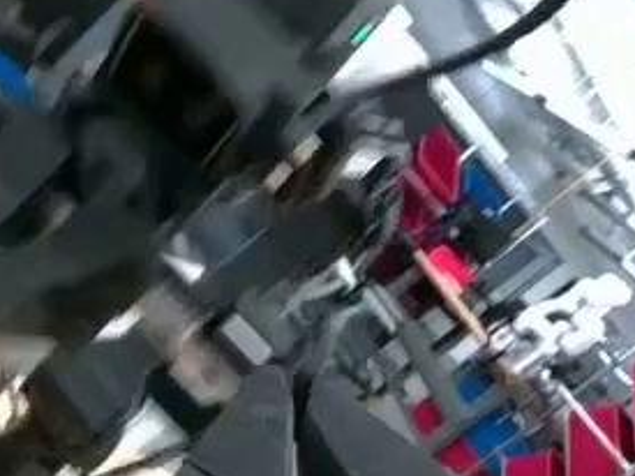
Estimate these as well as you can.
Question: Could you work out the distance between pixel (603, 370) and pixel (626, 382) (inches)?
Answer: The distance is about 6.6 in.

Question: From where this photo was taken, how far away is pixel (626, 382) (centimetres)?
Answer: 323.5 cm or so.

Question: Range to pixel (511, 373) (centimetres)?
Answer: It's roughly 349.2 cm from the lens.

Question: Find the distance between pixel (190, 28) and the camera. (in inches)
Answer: It's roughly 8.2 in from the lens.

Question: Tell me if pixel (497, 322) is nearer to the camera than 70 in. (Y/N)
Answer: N

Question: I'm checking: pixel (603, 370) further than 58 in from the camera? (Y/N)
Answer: Y

